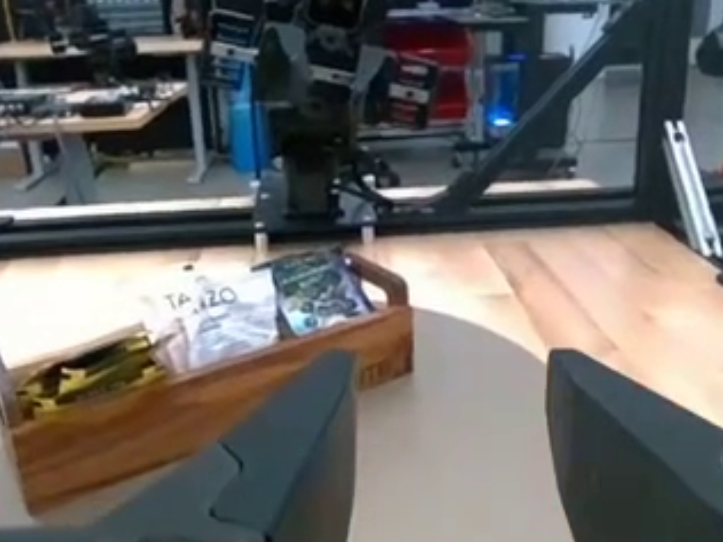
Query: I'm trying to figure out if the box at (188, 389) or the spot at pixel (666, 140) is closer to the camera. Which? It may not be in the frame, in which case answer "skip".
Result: The box at (188, 389)
